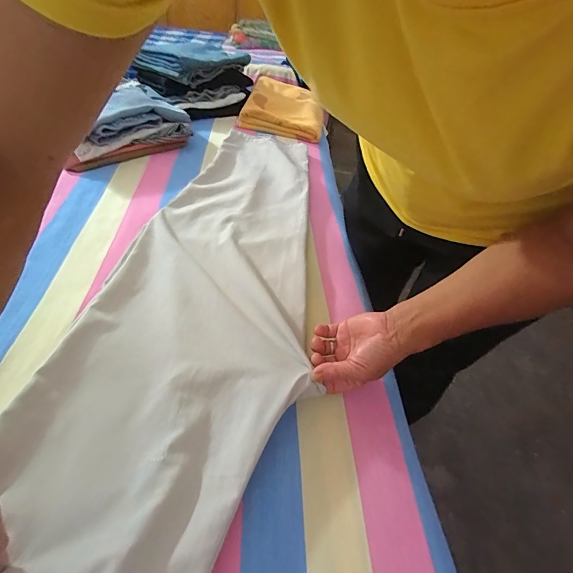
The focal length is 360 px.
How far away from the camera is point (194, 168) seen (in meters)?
0.760

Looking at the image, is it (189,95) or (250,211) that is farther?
(189,95)

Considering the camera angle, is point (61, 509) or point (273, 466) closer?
point (61, 509)

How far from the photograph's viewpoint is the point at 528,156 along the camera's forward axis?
7.46 inches

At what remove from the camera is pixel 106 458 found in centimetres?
33.0

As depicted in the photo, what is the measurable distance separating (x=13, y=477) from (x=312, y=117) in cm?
92.2

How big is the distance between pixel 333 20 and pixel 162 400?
0.354m

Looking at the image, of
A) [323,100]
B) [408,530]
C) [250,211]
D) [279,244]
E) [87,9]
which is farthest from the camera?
[250,211]

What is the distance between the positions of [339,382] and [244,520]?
162 mm

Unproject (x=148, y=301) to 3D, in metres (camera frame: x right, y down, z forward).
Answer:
(-0.184, 0.020, 0.479)

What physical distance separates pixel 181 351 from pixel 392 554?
28.7cm

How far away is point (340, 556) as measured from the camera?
30.8 centimetres

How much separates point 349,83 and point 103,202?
1.829 feet

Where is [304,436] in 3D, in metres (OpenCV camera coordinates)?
(0.019, 0.160, 0.384)

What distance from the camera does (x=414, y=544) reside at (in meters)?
0.319

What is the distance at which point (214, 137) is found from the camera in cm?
88.2

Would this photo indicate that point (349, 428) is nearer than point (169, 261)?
Yes

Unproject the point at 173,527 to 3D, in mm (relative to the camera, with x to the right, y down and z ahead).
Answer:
(-91, 194, 290)

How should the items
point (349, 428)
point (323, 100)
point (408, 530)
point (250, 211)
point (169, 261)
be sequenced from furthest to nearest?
point (250, 211) → point (169, 261) → point (349, 428) → point (408, 530) → point (323, 100)

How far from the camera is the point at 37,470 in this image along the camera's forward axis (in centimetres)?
31.6

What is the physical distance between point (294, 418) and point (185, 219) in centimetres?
39.0

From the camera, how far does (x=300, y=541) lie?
315 millimetres

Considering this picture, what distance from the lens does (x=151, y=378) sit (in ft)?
1.297
